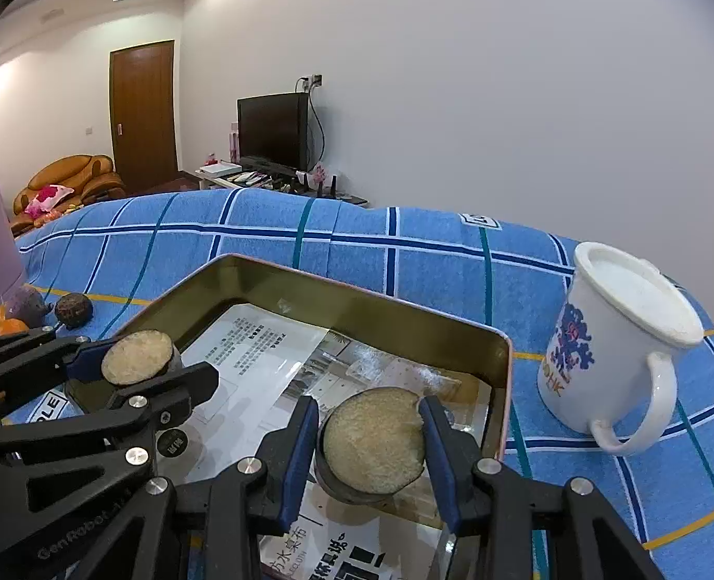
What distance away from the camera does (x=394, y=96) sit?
1.214 m

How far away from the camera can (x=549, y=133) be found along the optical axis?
82.9 centimetres

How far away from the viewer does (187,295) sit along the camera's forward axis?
7.69 inches

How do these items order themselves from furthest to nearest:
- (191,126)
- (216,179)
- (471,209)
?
1. (191,126)
2. (216,179)
3. (471,209)

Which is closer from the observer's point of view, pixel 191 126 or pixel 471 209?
pixel 471 209

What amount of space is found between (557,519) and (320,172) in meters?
1.670

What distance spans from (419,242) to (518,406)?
0.470ft

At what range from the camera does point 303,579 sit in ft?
0.289

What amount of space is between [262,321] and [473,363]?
0.485 feet

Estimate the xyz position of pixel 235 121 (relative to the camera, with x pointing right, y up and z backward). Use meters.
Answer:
(-1.001, 1.417, -2.252)

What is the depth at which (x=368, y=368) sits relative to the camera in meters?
0.195

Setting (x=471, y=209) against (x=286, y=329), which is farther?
(x=471, y=209)

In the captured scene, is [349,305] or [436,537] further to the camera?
[349,305]

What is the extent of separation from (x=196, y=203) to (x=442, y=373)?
27.2 cm

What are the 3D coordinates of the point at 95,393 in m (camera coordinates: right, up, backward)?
(-0.142, -0.051, -0.123)

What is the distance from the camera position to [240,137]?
1.964 metres

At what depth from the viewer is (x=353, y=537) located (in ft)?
0.352

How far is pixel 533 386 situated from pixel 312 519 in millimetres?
166

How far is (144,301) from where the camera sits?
0.240 meters

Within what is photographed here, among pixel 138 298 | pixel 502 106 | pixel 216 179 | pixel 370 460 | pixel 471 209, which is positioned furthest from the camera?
pixel 216 179

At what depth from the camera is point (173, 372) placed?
0.110 meters

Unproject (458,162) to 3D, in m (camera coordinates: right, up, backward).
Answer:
(0.386, 0.506, -1.133)

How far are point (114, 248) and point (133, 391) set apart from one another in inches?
10.47
